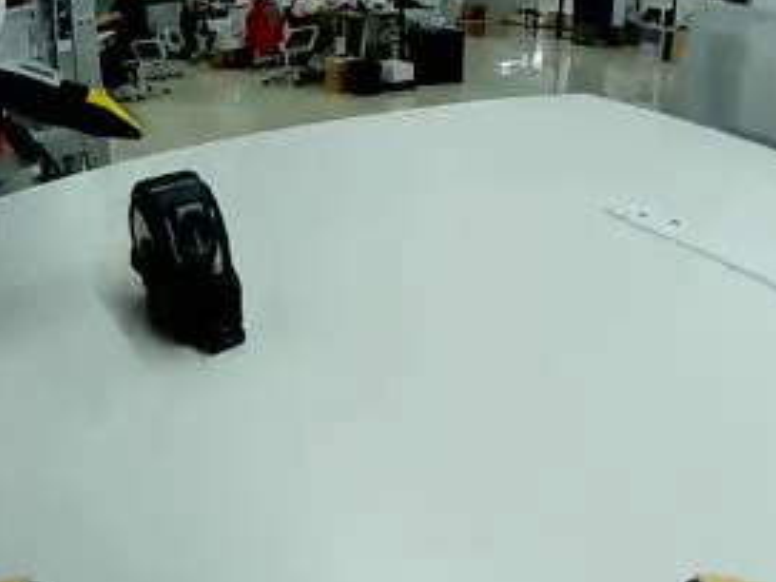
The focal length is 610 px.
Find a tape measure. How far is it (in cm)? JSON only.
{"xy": [186, 261], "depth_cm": 32.6}
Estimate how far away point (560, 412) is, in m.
0.29
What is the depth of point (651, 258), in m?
0.45
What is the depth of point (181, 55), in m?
5.40
